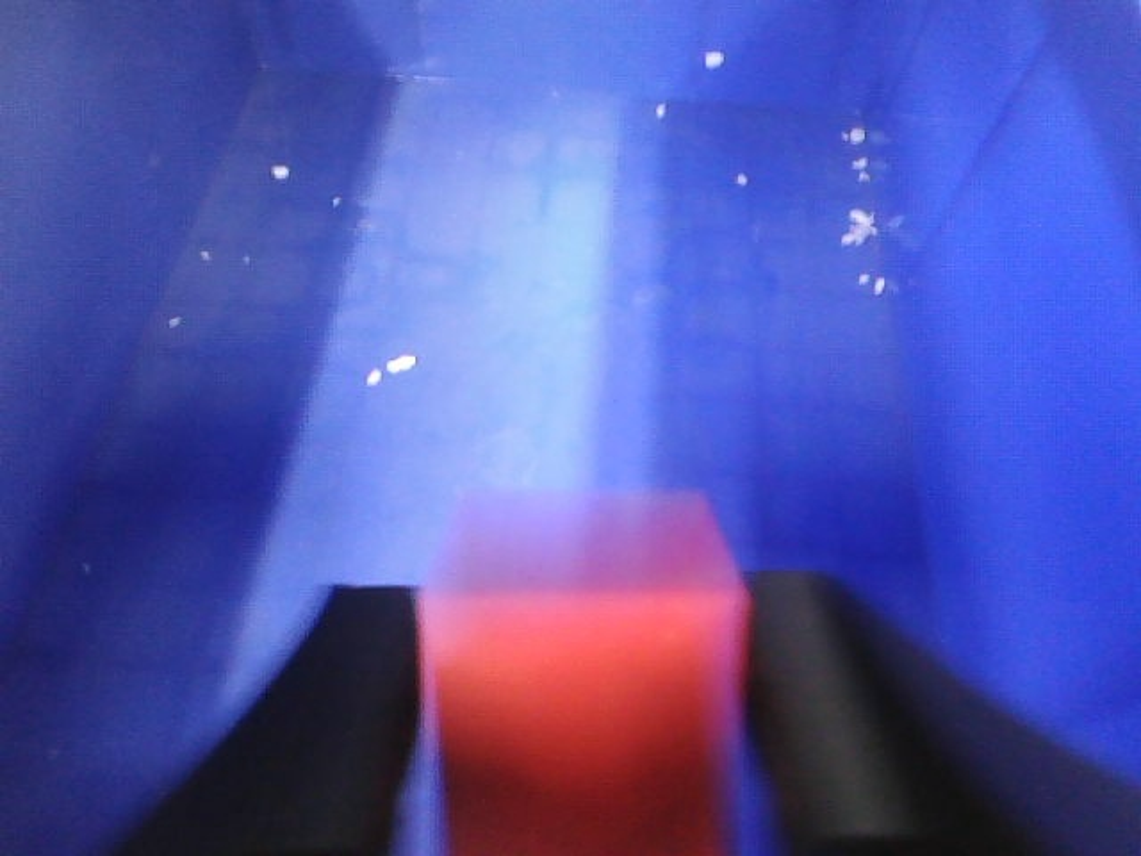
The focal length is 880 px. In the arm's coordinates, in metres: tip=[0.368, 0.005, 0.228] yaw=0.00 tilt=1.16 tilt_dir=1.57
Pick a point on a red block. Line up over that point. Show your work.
Red block: at (583, 685)
Spot straight below the gripper: (571, 618)
Gap right in the image: about 0.001 m
Gap up in the image: about -0.019 m
Image right, in the arm's axes = (cos(yaw), sin(yaw)) = (cos(0.00), sin(0.00)) = (1.000, 0.000)
Image up, in the arm's axes = (-sin(yaw), cos(yaw)) = (0.000, 1.000)
Move = gap right * image right + gap up * image up = 0.001 * (1.000, 0.000) + (-0.019) * (0.000, 1.000) = (0.001, -0.019) m
New position = tip + move = (0.368, 0.005) + (0.001, -0.019) = (0.369, -0.014) m
Distance to move = sqrt(0.001^2 + (-0.019)^2) = 0.019 m
Lined up before moving (within 0.02 m)? 0.019 < 0.02, so yes
